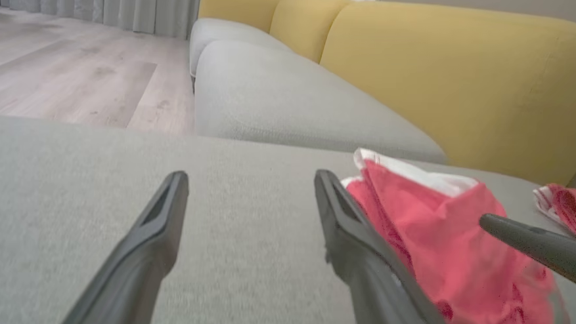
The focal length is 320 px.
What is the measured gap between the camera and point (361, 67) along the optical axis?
1298 millimetres

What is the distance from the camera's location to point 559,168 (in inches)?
32.31

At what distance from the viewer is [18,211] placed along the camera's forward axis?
211 millimetres

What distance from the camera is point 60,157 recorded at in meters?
0.286

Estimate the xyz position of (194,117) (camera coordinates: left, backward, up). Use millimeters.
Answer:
(428, -1425, 202)

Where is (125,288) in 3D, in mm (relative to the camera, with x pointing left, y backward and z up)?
(33, -62, -26)

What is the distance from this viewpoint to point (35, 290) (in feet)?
0.544

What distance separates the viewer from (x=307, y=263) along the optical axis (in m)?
0.247

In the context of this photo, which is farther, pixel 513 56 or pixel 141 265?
pixel 513 56

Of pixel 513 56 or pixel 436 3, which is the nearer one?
pixel 513 56

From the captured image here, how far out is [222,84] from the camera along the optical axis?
0.831 metres

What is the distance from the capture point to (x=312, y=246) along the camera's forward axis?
0.265m

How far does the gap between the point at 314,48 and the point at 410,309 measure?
70.48 inches

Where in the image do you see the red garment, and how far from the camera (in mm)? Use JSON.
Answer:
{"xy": [446, 252], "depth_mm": 250}

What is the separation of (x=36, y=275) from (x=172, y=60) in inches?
94.51

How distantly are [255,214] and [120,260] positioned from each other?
216 millimetres

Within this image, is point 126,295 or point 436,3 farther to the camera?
point 436,3
